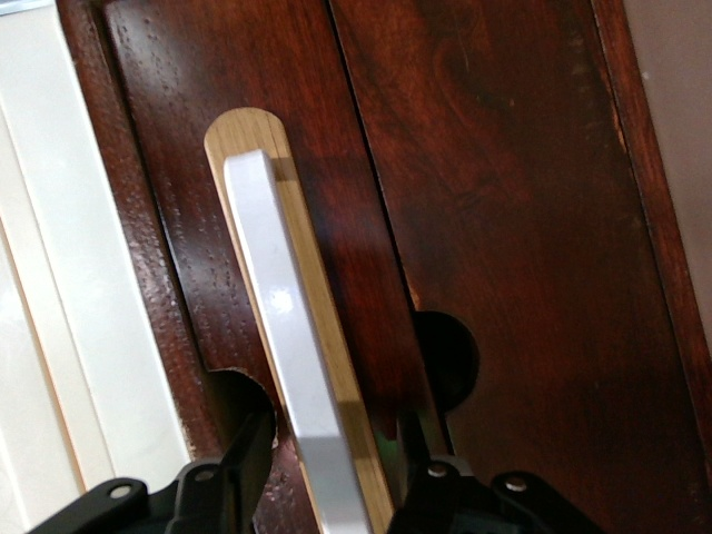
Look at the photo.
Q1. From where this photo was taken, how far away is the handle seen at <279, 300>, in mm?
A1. ~129 mm

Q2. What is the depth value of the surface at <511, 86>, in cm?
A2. ~16.2 cm

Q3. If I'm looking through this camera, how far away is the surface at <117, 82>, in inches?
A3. ~6.1 in

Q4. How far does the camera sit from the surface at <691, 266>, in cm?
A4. ~16.9 cm

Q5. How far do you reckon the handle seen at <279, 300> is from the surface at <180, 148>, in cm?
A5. ~7.3 cm

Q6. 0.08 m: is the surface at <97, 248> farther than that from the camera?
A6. yes

